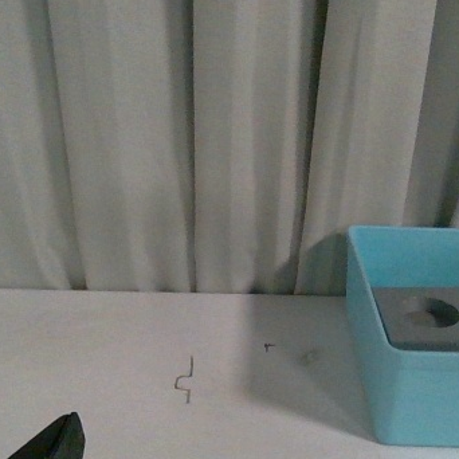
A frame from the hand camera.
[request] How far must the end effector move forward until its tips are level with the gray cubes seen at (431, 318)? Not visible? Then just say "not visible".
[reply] 0.340 meters.
